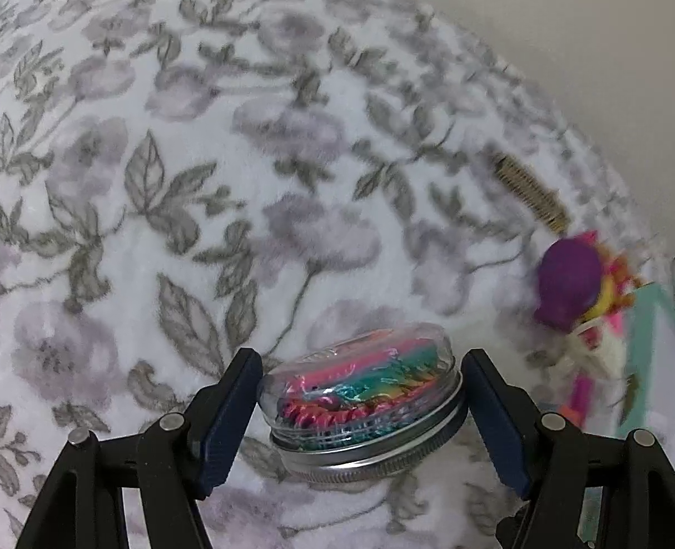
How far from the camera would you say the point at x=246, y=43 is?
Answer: Looks like 222mm.
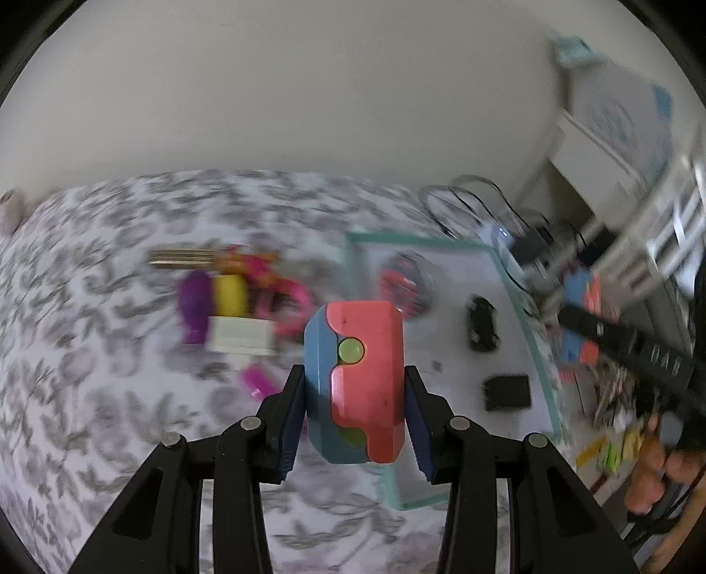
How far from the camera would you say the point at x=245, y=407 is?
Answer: Looks like 216mm.
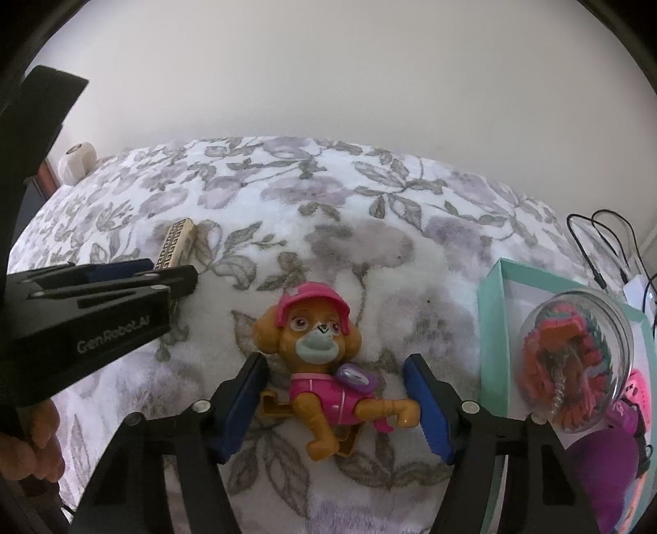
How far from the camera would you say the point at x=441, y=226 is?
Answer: Looks like 176mm.
